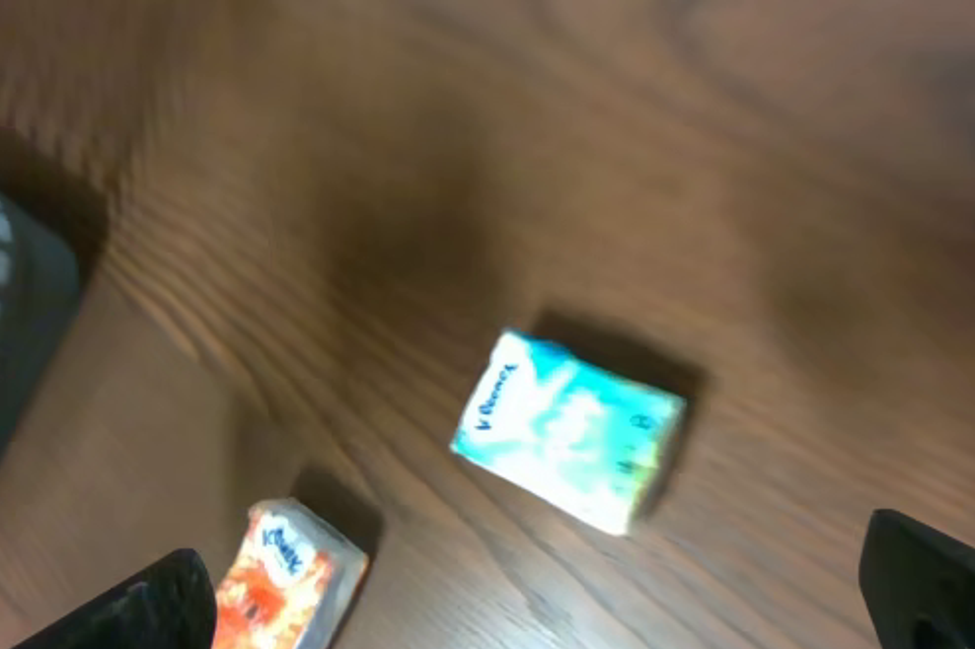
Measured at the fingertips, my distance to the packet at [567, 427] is 5.1 in.
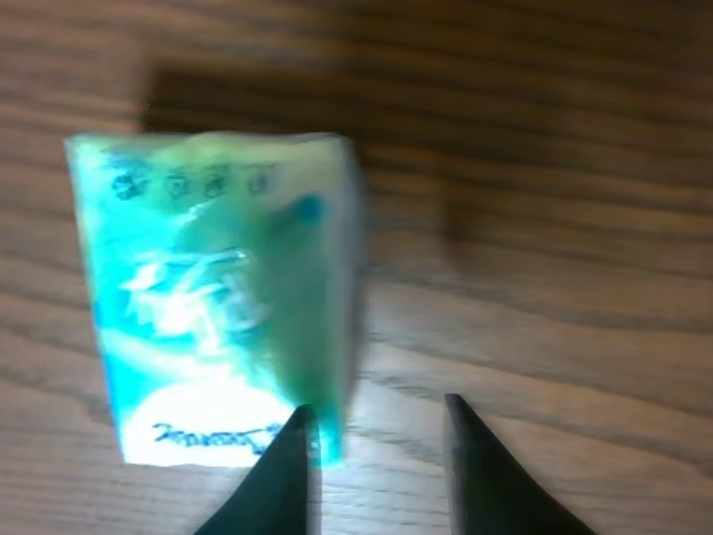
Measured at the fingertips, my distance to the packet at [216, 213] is 2.1 in.
